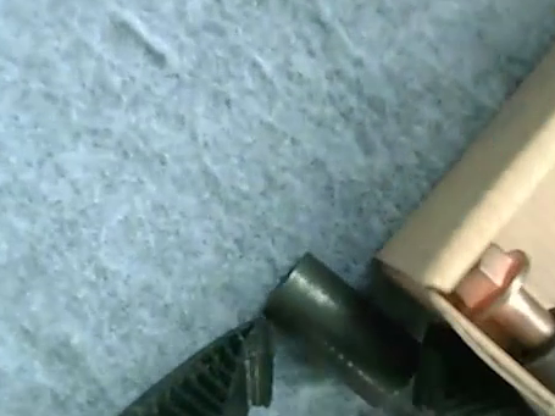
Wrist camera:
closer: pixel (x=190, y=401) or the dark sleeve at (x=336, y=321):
pixel (x=190, y=401)
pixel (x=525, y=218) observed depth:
127 millimeters
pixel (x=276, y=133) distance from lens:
132 millimeters
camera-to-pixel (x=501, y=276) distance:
107 millimeters
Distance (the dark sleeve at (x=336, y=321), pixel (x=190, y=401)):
36 millimeters
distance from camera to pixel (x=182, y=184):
132 millimeters
